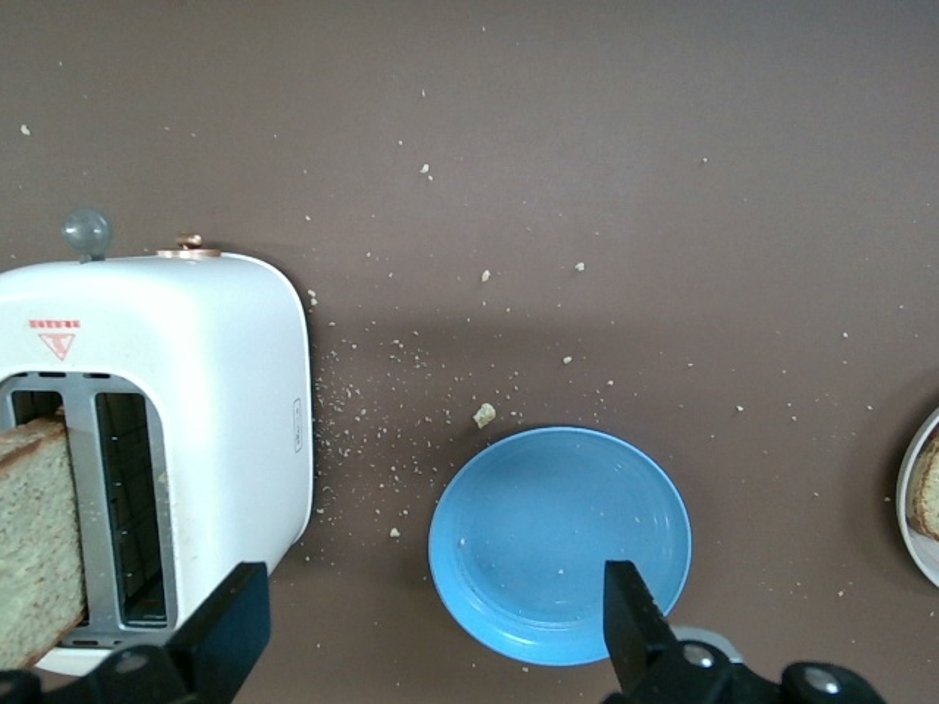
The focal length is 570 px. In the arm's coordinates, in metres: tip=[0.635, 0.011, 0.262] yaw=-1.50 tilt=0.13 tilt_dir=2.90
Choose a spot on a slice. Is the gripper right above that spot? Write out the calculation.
Slice: at (40, 549)
Going straight down, the gripper lands at: (474, 364)
Error right in the image ≈ -0.202 m
Error up in the image ≈ -0.047 m
Image right, in the arm's axes = (cos(yaw), sin(yaw)) = (cos(-1.50), sin(-1.50)) = (0.071, -0.997)
Image up, in the arm's axes = (-sin(yaw), cos(yaw)) = (0.997, 0.071)
Move = error right · image right + error up · image up = -0.202 · (0.071, -0.997) + (-0.047) · (0.997, 0.071) = (-0.061, 0.198) m
New position = tip + move = (0.635, 0.011) + (-0.061, 0.198) = (0.574, 0.209) m
Distance to move = √((-0.061)² + 0.198²) = 0.207 m
Lined up (within 0.02 m)? 0.207 ≥ 0.02, so no
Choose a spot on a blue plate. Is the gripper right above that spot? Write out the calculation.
Blue plate: at (552, 502)
Going straight down, the gripper lands at: (474, 364)
Error right in the image ≈ 0.057 m
Error up in the image ≈ -0.108 m
Image right, in the arm's axes = (cos(yaw), sin(yaw)) = (cos(-1.50), sin(-1.50)) = (0.071, -0.997)
Image up, in the arm's axes = (-sin(yaw), cos(yaw)) = (0.997, 0.071)
Move = error right · image right + error up · image up = 0.057 · (0.071, -0.997) + (-0.108) · (0.997, 0.071) = (-0.104, -0.064) m
New position = tip + move = (0.635, 0.011) + (-0.104, -0.064) = (0.531, -0.053) m
Distance to move = √((-0.104)² + (-0.064)²) = 0.122 m
Lined up (within 0.02 m)? 0.122 ≥ 0.02, so no
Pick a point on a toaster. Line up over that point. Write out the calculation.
Toaster: at (170, 355)
Going straight down, the gripper lands at: (474, 364)
Error right in the image ≈ -0.137 m
Error up in the image ≈ 0.043 m
Image right, in the arm's axes = (cos(yaw), sin(yaw)) = (cos(-1.50), sin(-1.50)) = (0.071, -0.997)
Image up, in the arm's axes = (-sin(yaw), cos(yaw)) = (0.997, 0.071)
Move = error right · image right + error up · image up = -0.137 · (0.071, -0.997) + 0.043 · (0.997, 0.071) = (0.033, 0.140) m
New position = tip + move = (0.635, 0.011) + (0.033, 0.140) = (0.668, 0.151) m
Distance to move = √(0.033² + 0.140²) = 0.144 m
Already lined up (within 0.02 m)? 0.144 ≥ 0.02, so no
